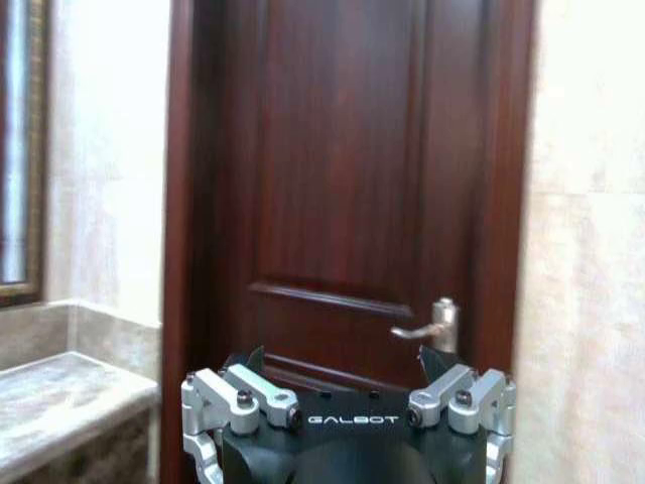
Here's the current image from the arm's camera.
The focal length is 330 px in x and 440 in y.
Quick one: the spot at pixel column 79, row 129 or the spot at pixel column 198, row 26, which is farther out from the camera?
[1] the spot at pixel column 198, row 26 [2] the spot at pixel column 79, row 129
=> [2] the spot at pixel column 79, row 129
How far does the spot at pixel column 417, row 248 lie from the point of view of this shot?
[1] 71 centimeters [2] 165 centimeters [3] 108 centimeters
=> [1] 71 centimeters
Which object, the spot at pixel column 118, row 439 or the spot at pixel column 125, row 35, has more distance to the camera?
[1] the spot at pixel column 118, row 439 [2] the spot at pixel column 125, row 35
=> [2] the spot at pixel column 125, row 35
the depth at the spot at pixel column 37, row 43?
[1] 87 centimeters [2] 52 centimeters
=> [1] 87 centimeters
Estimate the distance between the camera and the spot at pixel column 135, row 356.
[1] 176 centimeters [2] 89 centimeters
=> [2] 89 centimeters
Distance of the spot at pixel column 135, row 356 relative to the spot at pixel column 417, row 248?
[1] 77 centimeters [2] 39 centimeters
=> [1] 77 centimeters
